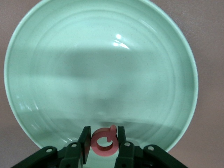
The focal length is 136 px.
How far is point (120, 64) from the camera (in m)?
0.146
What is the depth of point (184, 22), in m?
0.131
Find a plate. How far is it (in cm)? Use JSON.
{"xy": [101, 70], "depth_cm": 15.1}
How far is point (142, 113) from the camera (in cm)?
15.8
